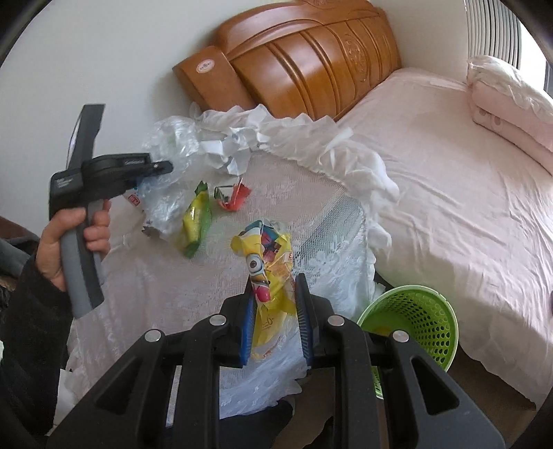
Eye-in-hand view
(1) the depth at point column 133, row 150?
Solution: ~52.0 centimetres
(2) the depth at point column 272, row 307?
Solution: ~11.5 centimetres
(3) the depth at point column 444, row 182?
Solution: ~52.9 centimetres
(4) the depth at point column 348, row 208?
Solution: ~25.4 centimetres
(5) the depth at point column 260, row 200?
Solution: ~28.7 centimetres
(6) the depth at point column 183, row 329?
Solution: ~22.0 centimetres
